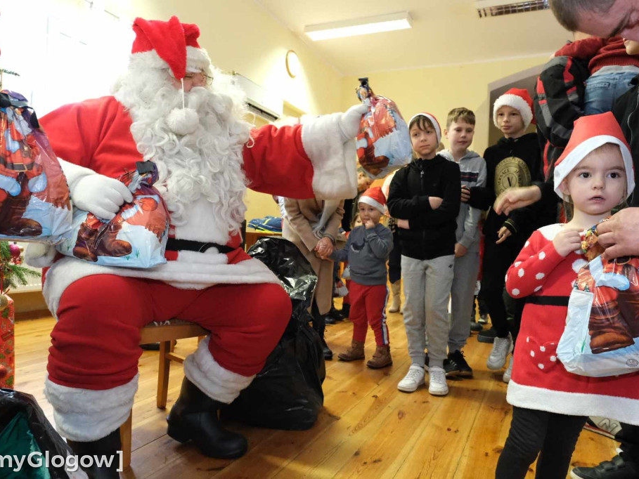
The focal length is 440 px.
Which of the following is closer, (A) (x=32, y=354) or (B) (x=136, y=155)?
(B) (x=136, y=155)

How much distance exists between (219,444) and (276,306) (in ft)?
1.51

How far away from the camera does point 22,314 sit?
10.0ft

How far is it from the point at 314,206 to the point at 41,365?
1.54 metres

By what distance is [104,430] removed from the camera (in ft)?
3.50

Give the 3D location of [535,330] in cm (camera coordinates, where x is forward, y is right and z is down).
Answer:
(105, 52, 22)

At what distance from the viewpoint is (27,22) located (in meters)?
2.86

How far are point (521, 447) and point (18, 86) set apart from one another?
10.6ft

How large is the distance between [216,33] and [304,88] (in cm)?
179

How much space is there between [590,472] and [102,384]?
1365 millimetres

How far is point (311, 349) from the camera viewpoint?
1.71 metres

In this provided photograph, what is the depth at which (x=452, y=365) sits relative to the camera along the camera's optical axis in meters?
2.22

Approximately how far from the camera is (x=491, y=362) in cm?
224

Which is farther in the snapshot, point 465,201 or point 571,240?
point 465,201

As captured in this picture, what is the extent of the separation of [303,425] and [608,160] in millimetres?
1267

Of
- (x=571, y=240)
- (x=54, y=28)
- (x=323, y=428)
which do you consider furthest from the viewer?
(x=54, y=28)

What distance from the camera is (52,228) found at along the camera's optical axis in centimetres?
100

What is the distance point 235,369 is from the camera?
4.35 ft

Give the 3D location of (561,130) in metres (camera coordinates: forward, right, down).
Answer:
(1.43, 0.80, -0.36)

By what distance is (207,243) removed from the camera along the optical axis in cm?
132

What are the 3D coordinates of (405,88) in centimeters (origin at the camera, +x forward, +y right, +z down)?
(653, 127, -223)

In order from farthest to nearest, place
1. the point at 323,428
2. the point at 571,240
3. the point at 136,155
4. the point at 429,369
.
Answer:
the point at 429,369 → the point at 323,428 → the point at 136,155 → the point at 571,240

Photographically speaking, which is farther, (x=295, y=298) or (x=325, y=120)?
(x=295, y=298)
